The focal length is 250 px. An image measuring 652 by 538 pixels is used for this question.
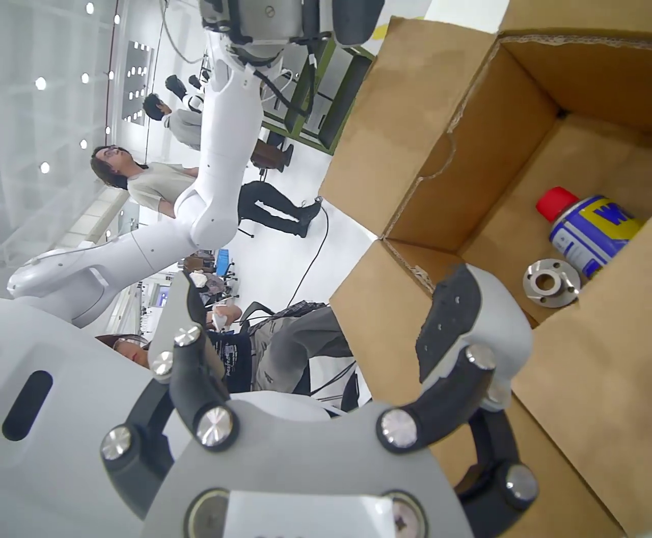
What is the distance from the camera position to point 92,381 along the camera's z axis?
0.277 metres

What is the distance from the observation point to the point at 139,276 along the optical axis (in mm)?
455

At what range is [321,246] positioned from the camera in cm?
196.4

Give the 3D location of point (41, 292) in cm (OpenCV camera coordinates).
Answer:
(-41.3, 4.5, 35.5)

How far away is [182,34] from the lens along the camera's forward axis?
14.460ft

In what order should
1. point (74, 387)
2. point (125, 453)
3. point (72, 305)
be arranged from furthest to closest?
point (72, 305) > point (74, 387) > point (125, 453)

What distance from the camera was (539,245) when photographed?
278 mm

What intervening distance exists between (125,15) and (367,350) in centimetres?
726.1

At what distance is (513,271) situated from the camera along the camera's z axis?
30.2cm

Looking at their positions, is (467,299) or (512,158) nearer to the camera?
(467,299)

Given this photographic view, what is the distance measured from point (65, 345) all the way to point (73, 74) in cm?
649.1

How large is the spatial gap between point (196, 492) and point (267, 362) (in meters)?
0.992

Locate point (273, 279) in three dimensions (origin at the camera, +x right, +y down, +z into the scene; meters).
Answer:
(-0.433, 0.194, 2.719)

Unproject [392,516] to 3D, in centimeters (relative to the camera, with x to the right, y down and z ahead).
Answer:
(1.6, 5.0, 4.5)

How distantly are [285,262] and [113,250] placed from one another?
2096 mm

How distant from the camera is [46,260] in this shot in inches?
15.03

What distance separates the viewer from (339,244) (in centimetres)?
174.7

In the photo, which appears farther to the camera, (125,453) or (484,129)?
(484,129)

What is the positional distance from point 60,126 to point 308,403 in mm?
6304

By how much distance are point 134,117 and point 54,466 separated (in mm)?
6807

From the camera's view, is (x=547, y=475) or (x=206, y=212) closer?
(x=547, y=475)

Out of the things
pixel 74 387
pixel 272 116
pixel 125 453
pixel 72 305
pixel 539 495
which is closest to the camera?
pixel 125 453

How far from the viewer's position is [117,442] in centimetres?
6.3
